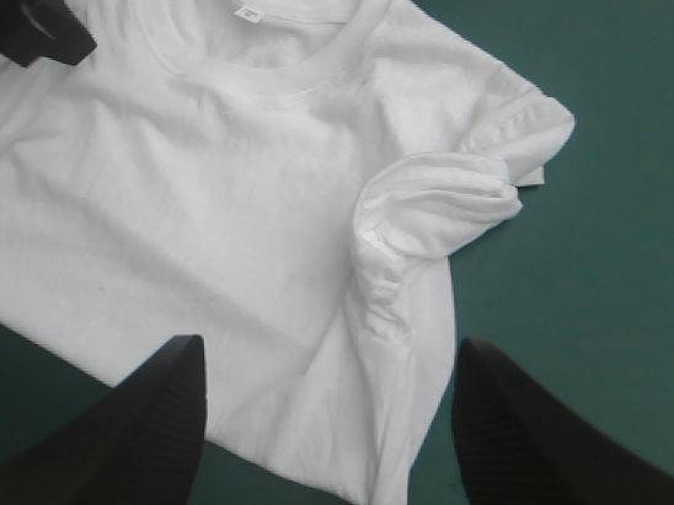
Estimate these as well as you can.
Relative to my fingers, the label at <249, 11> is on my left.
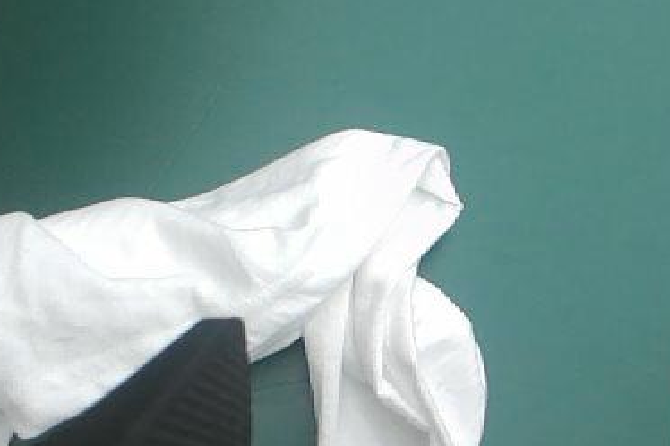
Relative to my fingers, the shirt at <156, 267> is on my left.
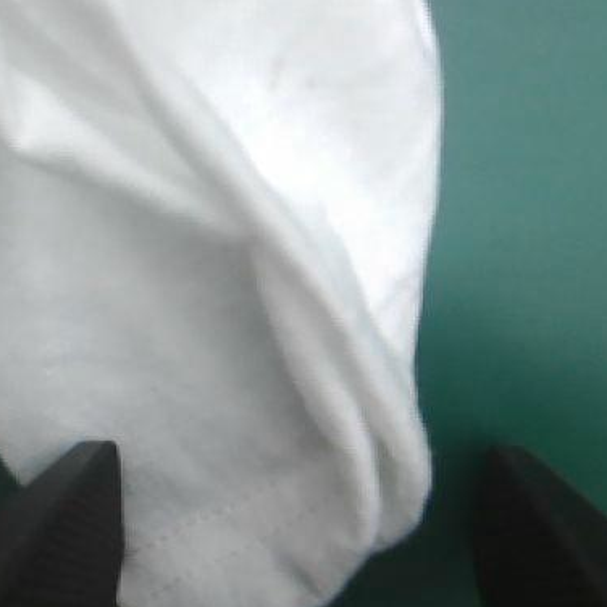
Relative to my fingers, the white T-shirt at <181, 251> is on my left.
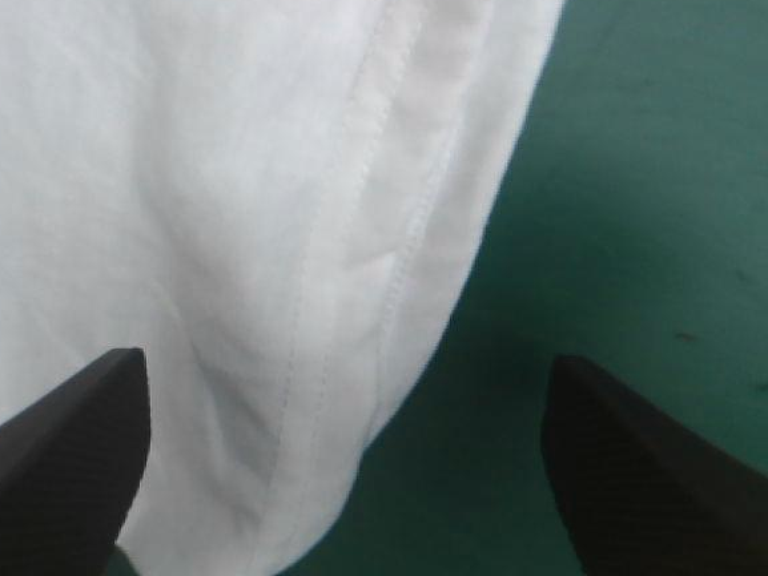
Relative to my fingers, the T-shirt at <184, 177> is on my left.
